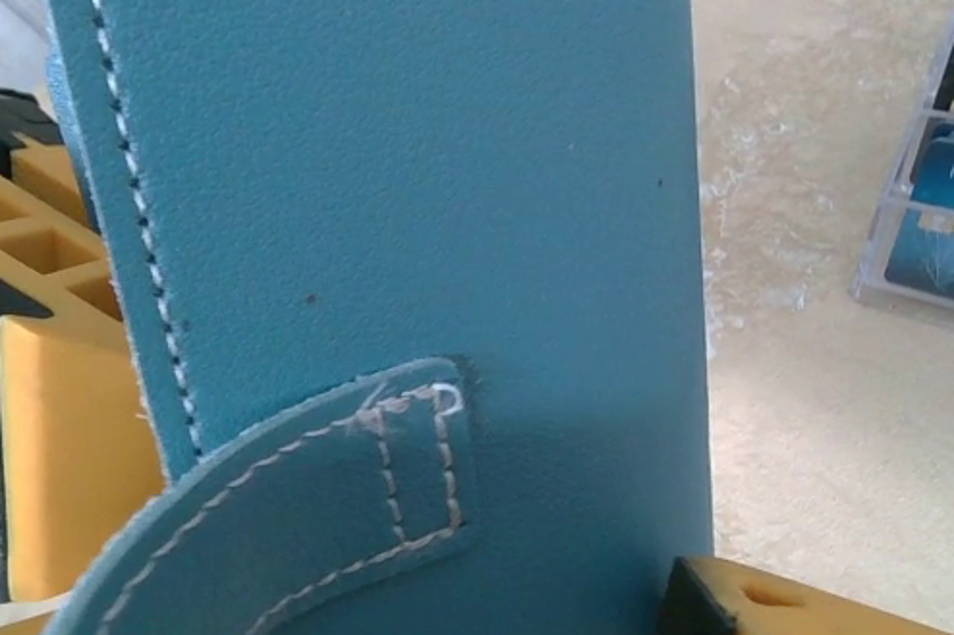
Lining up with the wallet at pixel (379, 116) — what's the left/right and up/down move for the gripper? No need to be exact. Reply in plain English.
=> That's 0in to the left and 2in up.
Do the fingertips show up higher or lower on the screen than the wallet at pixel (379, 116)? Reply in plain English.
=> In the image, the fingertips appear lower than the wallet at pixel (379, 116).
